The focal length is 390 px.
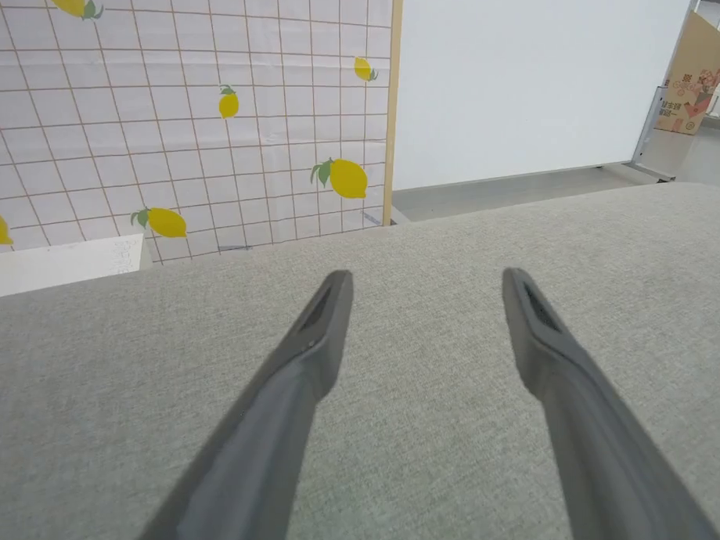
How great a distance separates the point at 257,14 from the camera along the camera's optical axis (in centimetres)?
54.5

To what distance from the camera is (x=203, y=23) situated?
532mm

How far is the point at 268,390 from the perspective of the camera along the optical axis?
7.6 centimetres

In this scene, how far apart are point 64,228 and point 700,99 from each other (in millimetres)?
2706

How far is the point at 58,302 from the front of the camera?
0.717 feet

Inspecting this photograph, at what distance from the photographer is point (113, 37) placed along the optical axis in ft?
1.674

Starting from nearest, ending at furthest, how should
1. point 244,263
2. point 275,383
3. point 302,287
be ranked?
point 275,383 → point 302,287 → point 244,263

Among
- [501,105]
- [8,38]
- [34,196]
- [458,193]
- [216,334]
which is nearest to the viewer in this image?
[216,334]

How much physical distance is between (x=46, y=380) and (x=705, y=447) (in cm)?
27.7

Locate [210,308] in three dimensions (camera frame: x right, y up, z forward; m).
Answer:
(-0.077, -0.020, 0.212)

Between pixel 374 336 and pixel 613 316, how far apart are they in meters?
0.142

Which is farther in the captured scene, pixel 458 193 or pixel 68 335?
pixel 458 193

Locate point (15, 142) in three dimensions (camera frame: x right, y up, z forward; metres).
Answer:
(-0.449, 0.167, 0.538)

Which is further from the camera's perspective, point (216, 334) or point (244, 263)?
point (244, 263)

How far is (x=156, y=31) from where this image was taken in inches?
20.51

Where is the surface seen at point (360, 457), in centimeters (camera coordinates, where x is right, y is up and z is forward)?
(0.0, -6.8, 14.4)

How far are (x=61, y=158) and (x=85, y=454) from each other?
566 millimetres

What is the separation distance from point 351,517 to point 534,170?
1.213 metres

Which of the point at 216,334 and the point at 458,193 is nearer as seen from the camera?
the point at 216,334

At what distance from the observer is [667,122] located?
1925 millimetres

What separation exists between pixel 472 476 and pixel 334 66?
62.8cm

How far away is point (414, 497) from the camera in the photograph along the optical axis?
133 mm

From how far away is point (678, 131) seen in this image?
6.336 ft
